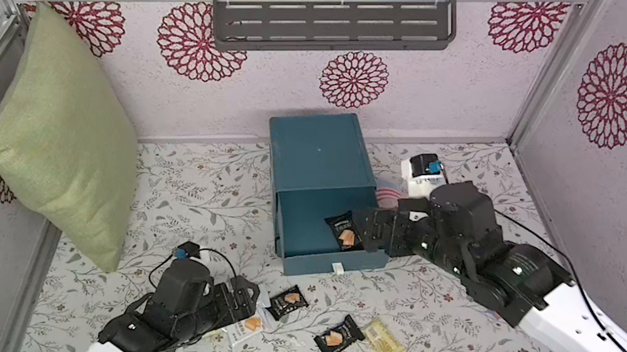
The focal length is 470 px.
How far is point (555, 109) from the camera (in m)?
1.129
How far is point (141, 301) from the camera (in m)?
0.643
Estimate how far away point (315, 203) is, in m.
0.919
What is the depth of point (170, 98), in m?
1.185
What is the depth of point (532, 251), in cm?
52.7
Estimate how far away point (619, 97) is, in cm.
92.3
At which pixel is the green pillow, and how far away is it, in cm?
(76, 168), 85.8 cm
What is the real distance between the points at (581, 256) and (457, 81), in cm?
49.2
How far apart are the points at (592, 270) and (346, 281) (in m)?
0.531
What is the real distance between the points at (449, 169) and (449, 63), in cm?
26.3
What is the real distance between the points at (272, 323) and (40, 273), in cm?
52.6
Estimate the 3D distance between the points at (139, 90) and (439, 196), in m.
0.843
